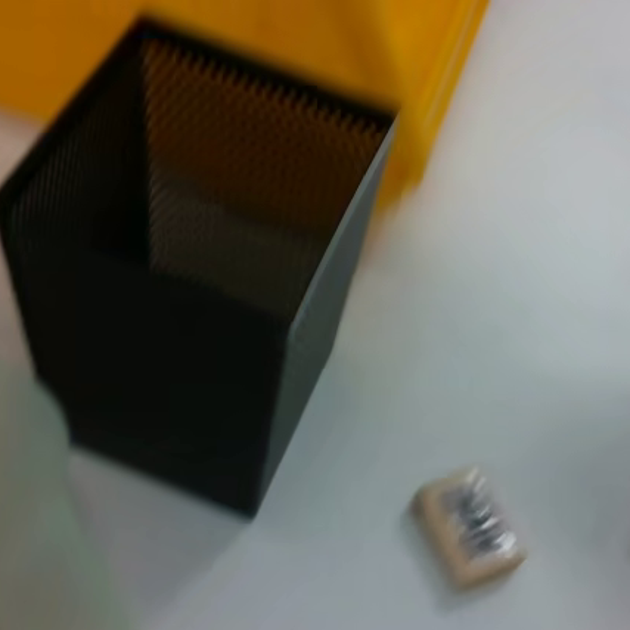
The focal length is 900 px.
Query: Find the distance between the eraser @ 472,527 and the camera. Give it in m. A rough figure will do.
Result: around 0.28 m
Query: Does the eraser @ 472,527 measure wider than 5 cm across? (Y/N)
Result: N
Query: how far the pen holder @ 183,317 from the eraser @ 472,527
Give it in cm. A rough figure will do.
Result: around 12 cm
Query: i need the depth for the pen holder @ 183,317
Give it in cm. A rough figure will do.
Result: around 20 cm
